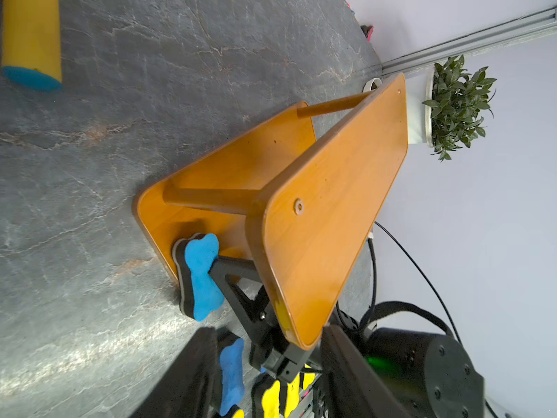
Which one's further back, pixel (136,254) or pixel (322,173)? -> pixel (136,254)
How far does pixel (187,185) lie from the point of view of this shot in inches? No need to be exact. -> roughly 8 in
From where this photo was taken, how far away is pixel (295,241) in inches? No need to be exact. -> roughly 5 in
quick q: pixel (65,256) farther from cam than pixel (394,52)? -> no
